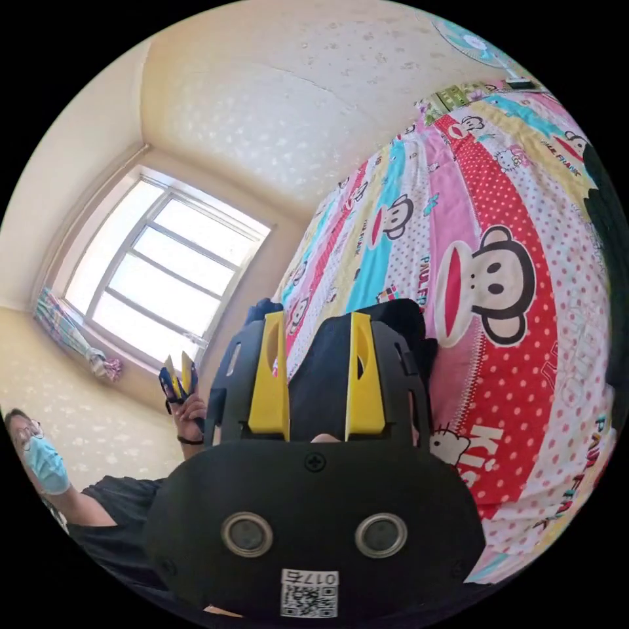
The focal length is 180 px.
Input: depth of the spot at (x=232, y=168)
Use m. Format: JSON
Output: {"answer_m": 1.34}
Input: what is distance of the spot at (x=206, y=343) to the camera
Use m. Format: JSON
Output: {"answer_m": 1.47}
Input: What's the depth of the spot at (x=434, y=333) in this frame, in m? Format: JSON
Output: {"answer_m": 0.24}
Input: Depth of the spot at (x=246, y=229) minus depth of the spot at (x=322, y=246), in m? Format: JSON
Output: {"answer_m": 0.86}
Input: Could you check if the spot at (x=323, y=168) is closer to the camera than 2m? Format: JSON
Output: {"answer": true}
Input: So how far is the spot at (x=232, y=168) from the spot at (x=434, y=333), in m? Format: JSON
Output: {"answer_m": 2.14}
